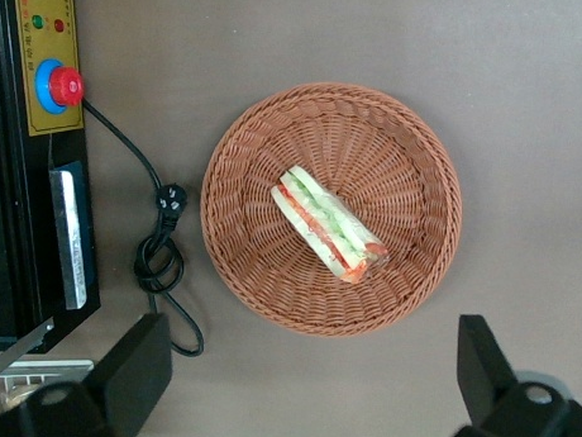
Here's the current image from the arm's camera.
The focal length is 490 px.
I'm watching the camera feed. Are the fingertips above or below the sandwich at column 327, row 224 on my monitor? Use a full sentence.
The fingertips appear below the sandwich at column 327, row 224 in the photo.
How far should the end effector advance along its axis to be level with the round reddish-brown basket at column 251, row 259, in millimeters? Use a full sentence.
Along the tool axis, the round reddish-brown basket at column 251, row 259 sits beyond the tool tip by 414 mm.
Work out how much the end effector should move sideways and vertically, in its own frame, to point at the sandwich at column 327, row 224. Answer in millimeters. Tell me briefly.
Move the gripper 15 mm left and 70 mm down.
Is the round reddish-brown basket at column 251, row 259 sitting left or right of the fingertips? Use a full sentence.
Measured against the claw, the round reddish-brown basket at column 251, row 259 lies left.
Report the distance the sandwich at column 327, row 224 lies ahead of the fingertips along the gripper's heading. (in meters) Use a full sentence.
Counting only the direction the gripper points, the sandwich at column 327, row 224 is ahead of the jaw tips by 0.345 m.
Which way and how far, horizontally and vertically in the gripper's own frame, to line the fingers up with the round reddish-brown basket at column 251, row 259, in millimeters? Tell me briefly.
The gripper should go 111 mm left and 133 mm down.
